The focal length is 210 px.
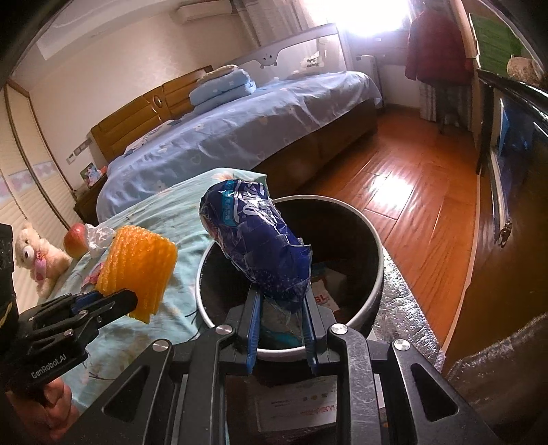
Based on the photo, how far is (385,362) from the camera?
6.2cm

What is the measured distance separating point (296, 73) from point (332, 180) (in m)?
1.255

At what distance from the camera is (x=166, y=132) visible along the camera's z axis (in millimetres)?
1472

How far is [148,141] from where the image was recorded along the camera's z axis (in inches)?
64.24

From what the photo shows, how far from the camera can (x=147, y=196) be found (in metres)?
0.538

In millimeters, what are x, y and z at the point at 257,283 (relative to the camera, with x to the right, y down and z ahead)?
(-12, 27, 117)

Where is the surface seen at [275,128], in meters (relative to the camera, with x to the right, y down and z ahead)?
(-0.010, -0.427, 0.767)

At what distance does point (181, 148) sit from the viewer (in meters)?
0.597

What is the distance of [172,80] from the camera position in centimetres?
183.9

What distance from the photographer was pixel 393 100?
65.39 inches

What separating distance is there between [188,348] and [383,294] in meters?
0.417

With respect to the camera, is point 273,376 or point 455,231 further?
point 455,231

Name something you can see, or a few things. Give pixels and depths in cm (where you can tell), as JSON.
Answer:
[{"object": "blue plastic bag", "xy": [257, 239], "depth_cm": 12.0}, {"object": "bin", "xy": [373, 274]}]

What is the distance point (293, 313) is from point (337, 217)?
0.171m

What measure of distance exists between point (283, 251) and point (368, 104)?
153.0 centimetres

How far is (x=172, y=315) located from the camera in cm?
17.0

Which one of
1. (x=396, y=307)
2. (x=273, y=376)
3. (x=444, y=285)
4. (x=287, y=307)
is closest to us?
(x=287, y=307)

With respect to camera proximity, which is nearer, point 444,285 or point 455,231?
point 444,285
